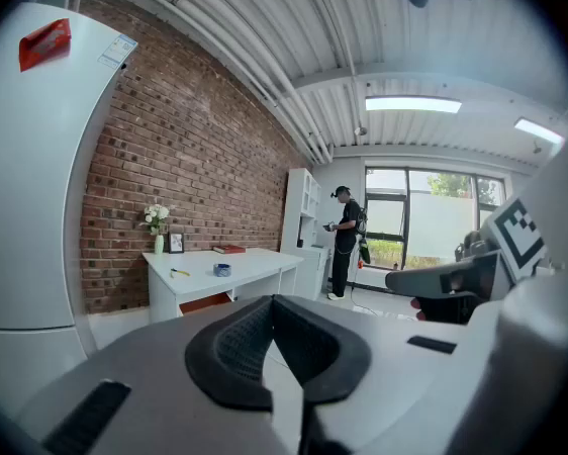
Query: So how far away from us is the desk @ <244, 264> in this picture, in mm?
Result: 955 millimetres.
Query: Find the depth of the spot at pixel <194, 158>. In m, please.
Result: 0.964 metres.
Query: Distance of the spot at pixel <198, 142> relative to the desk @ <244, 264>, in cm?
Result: 97.7 centimetres.
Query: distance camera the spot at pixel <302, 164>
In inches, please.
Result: 110.6 inches.
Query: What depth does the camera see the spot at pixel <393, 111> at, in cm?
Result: 173.6 centimetres.
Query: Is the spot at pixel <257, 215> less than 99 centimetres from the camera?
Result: Nope.
